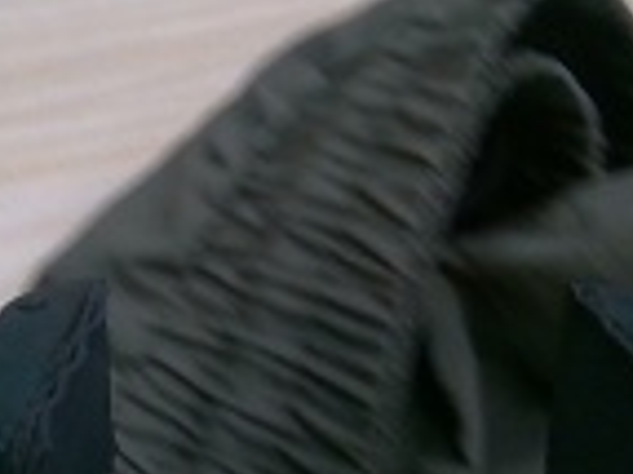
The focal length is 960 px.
A string stretched from the spot at pixel (81,126) to the spot at pixel (183,28) would measure 2 inches.
From the viewpoint of this photo, the spot at pixel (108,90) is 10 inches away.
In this image, the depth of the spot at pixel (303,19) is roughly 12 inches.
From the spot at pixel (303,19) to the spot at pixel (108,90) it is 3 inches.
Along the camera's viewing axis, the spot at pixel (183,28) is 11 inches out.
